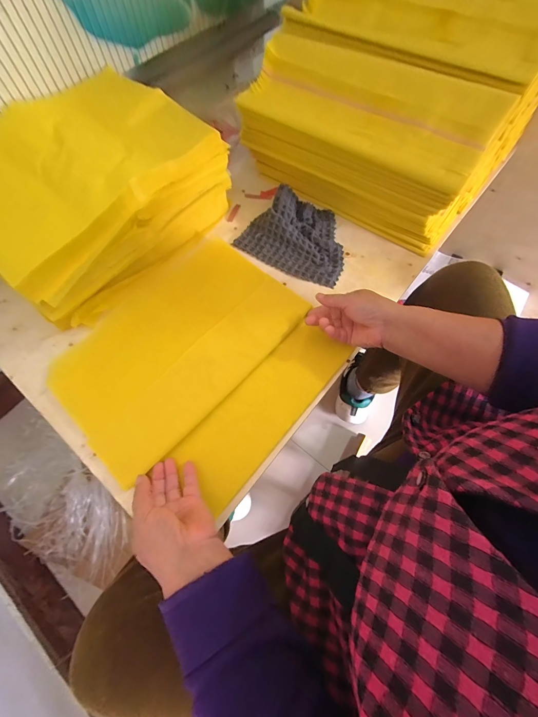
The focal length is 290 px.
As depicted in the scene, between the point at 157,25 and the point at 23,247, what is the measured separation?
531mm

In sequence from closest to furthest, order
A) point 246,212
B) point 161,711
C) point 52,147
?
point 161,711 → point 52,147 → point 246,212

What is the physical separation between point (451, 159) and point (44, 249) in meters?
0.521

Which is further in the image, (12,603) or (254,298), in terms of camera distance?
(12,603)

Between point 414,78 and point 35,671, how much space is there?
108.5cm

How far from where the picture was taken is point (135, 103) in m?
0.456

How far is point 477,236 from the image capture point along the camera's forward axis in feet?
2.675

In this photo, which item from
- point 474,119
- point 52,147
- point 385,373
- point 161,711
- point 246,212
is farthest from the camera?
point 385,373

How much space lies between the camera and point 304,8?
461 millimetres

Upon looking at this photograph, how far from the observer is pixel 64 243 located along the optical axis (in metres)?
0.359

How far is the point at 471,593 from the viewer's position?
0.504 feet

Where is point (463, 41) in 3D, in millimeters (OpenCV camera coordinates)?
(256, -418, 385)

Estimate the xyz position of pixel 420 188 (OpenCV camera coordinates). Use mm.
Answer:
(207, -233, 401)

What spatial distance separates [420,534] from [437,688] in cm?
6.8

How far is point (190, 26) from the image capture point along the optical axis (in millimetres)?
591

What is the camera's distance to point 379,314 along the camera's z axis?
36.3 cm

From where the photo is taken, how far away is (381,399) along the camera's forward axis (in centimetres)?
74.5

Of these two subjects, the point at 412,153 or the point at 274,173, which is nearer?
the point at 412,153

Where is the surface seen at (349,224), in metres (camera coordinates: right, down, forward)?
(0.150, -0.248, 0.542)

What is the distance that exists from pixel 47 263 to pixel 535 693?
0.513m

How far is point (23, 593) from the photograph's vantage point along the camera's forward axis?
1.967ft

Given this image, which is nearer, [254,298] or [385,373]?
[254,298]

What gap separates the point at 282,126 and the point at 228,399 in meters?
0.422
